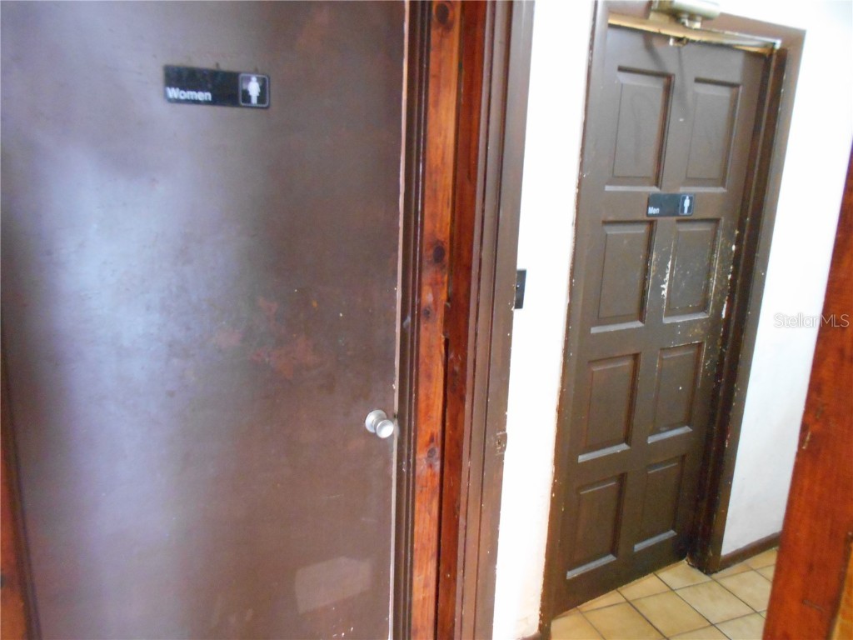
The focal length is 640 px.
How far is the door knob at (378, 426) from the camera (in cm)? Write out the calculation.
Endpoints: (366, 416), (394, 431)
Actual size ~ 9.1 cm
Apparent size = sqrt((394 - 366)**2 + (431 - 416)**2) = 32 px
Distance from the camera = focal length * actual size / apparent size = 640 * 9.1 / 32 = 182.0 cm
